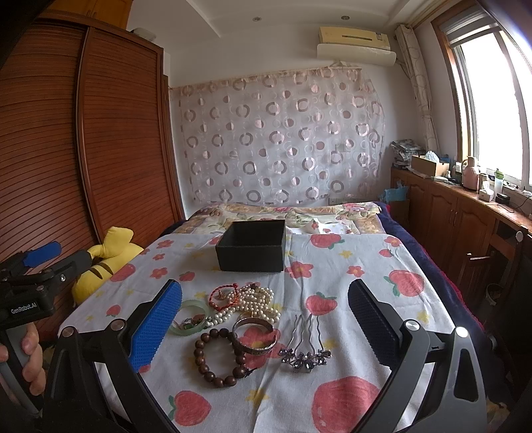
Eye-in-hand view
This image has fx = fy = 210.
**Estimate the offset from the camera to the yellow plush toy in millimeters, expressed along x forward, y left, z up.**
(653, 586, -109)

